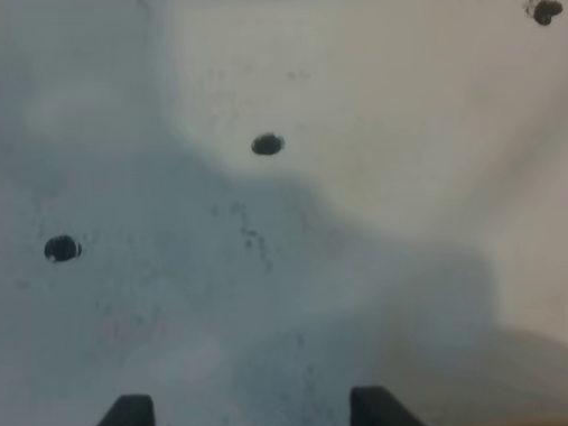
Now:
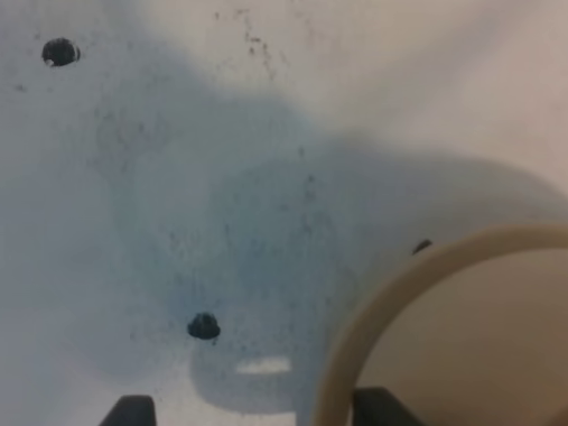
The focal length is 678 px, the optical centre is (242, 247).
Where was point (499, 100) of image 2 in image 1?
[494, 288]
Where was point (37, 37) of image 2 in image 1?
[40, 235]
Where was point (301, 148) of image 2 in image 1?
[299, 337]
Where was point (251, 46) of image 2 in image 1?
[248, 239]
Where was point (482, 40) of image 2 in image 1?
[473, 231]
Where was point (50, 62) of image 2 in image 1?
[52, 257]
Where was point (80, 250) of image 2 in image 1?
out of view
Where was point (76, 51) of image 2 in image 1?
[78, 246]
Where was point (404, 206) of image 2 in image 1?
[405, 395]
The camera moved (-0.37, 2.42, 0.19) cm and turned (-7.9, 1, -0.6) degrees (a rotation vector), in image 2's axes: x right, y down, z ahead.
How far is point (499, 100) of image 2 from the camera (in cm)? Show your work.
In image 1: (494, 288)
Lens distortion: small
With the camera's turn undone = (494, 288) rotated by (7.9, -1, 0.6) degrees = (481, 197)
Shift in y = 197 - 100 = 97 px
Pixels from centre = 197 - 247 = -50 px
Depth = (focal length * move down - pixels from centre * move ahead) / shift = (678 * 2.42 - (-50) * 0.19) / 97 = (1640.76 - (-9.5)) / 97 = 1650.26 / 97 = 17.0 cm
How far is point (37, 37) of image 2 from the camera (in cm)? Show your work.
In image 1: (40, 235)
Lens distortion: small
With the camera's turn undone = (40, 235) rotated by (7.9, -1, 0.6) degrees = (25, 138)
Shift in y = 138 - 37 = 101 px
Pixels from centre = 138 - 247 = -109 px
Depth = (focal length * move down - pixels from centre * move ahead) / shift = (678 * 2.42 - (-109) * 0.19) / 101 = (1640.76 - (-20.71)) / 101 = 1661.47 / 101 = 16.5 cm
